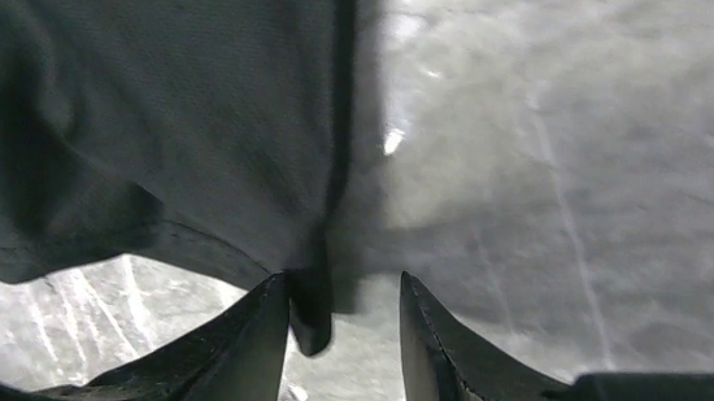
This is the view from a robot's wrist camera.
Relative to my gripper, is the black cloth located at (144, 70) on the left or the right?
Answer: The black cloth? left.
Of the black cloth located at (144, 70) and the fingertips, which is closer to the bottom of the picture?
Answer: The fingertips are nearer the bottom of the picture than the black cloth located at (144, 70).
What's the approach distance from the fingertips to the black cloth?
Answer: Around 3.9 cm to go.
